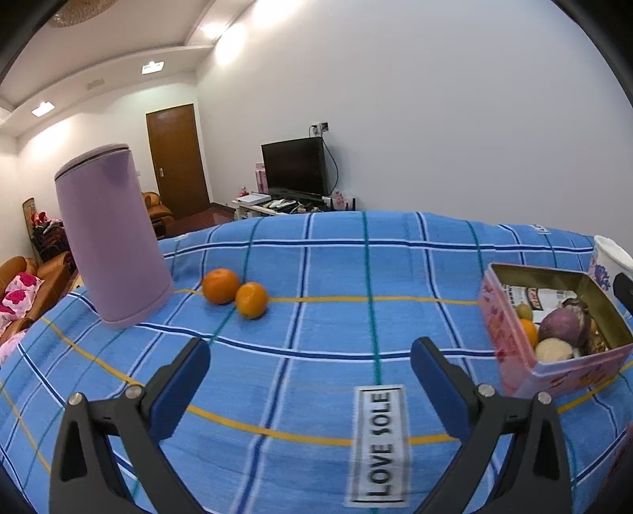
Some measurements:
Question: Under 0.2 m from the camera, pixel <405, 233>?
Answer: No

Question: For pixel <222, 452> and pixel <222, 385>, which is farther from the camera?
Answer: Pixel <222, 385>

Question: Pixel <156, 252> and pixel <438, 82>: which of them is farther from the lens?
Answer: Pixel <438, 82>

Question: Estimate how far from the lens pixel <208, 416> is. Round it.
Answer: Approx. 0.15 m

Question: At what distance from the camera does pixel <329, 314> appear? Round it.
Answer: Approx. 0.25 m

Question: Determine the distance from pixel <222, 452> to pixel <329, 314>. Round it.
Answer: Approx. 0.17 m

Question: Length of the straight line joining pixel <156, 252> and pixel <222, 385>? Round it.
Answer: Approx. 0.22 m

